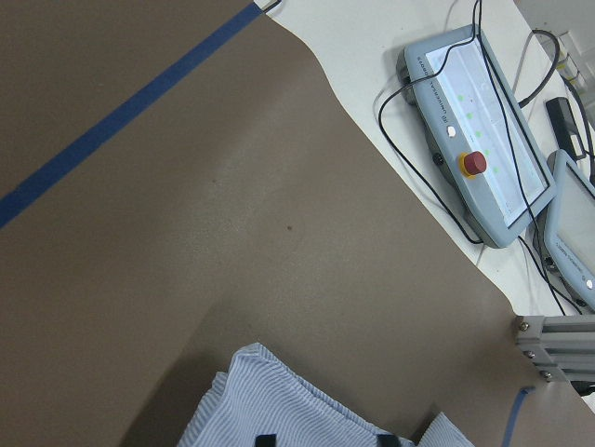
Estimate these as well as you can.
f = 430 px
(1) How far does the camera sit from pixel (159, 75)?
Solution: 262 mm
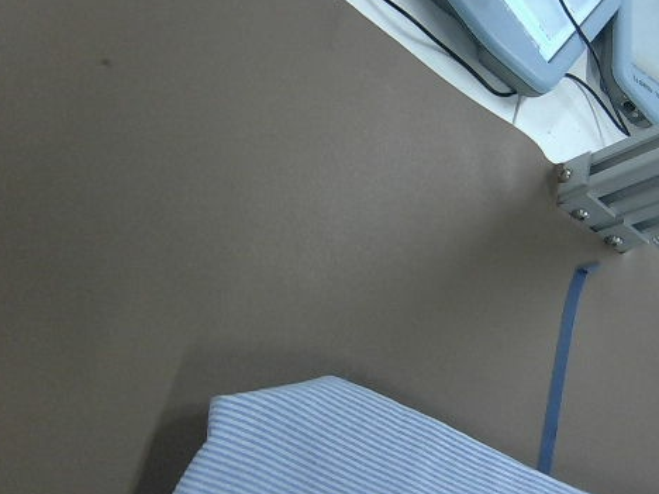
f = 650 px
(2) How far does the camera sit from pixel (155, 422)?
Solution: 241 mm
